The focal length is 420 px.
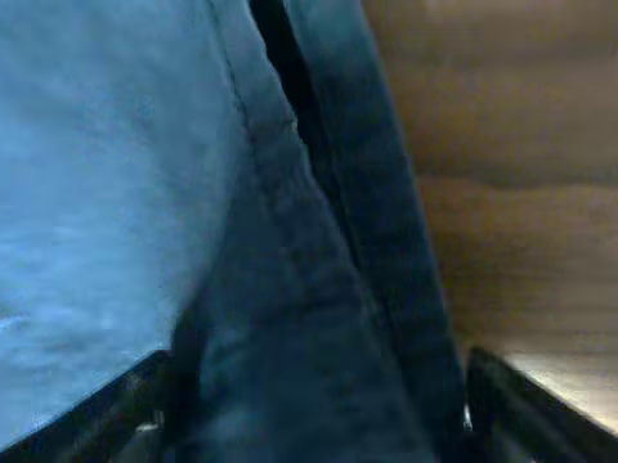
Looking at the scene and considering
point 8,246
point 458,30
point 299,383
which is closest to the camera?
point 458,30

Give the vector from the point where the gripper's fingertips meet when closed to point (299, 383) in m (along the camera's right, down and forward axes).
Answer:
(-0.004, 0.005, 0.012)

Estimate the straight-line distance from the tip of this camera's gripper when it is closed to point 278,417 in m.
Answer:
0.02

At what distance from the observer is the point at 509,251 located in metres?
0.09

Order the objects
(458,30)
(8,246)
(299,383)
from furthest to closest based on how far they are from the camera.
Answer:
(8,246) > (299,383) > (458,30)

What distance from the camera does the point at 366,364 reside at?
10.2 centimetres

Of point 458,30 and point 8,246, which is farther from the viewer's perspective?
point 8,246

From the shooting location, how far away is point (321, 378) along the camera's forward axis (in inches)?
4.17

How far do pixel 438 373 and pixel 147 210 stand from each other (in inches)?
3.36

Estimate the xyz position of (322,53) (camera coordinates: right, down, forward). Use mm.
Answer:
(3, -39, 91)

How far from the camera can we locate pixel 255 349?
11.0 centimetres

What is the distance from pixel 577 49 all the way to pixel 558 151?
0.065 feet

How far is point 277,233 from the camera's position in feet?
0.34

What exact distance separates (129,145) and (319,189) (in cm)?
5.3

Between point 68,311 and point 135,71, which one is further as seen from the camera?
point 68,311

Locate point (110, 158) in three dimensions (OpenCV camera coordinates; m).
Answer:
(-0.053, -0.020, 0.112)

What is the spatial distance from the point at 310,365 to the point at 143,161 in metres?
0.07

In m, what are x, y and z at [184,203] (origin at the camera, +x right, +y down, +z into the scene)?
(-0.032, -0.007, 0.109)

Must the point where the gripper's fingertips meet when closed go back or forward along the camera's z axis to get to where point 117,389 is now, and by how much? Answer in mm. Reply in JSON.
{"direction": "back", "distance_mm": 21}

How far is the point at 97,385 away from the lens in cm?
12.9

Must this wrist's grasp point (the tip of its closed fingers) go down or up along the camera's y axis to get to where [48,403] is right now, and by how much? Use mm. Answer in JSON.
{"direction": "down", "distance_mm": 21}

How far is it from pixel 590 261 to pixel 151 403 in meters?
0.10

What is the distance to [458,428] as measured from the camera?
9.7 centimetres

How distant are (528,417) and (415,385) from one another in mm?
37

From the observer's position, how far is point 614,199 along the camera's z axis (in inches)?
3.32

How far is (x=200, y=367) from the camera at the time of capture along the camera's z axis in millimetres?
114

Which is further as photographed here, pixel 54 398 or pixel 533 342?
pixel 54 398
